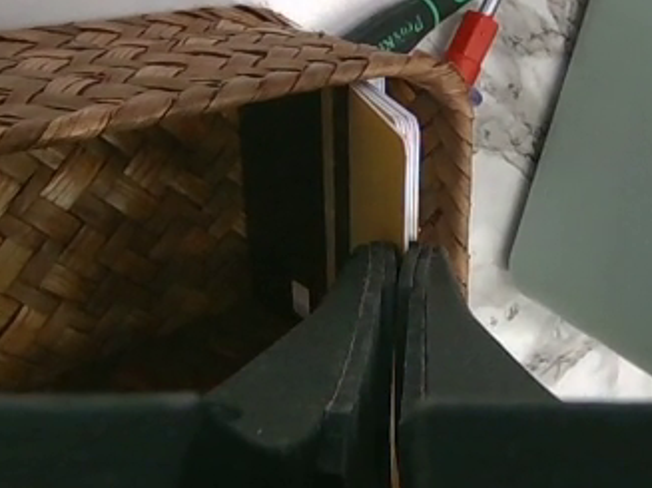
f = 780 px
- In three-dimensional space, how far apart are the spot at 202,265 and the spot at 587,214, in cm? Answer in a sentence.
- A straight line from the spot at 202,265 to the spot at 587,214 would be 14.9 cm long.
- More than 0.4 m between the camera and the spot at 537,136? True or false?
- False.
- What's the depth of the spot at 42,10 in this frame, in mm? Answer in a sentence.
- The z-distance from the camera to the spot at 42,10 is 194 mm.
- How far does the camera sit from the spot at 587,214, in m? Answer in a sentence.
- In camera coordinates, the spot at 587,214 has a depth of 0.294 m.
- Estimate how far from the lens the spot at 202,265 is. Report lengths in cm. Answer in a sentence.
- The z-distance from the camera to the spot at 202,265 is 23.6 cm.
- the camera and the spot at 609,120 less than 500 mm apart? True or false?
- True.
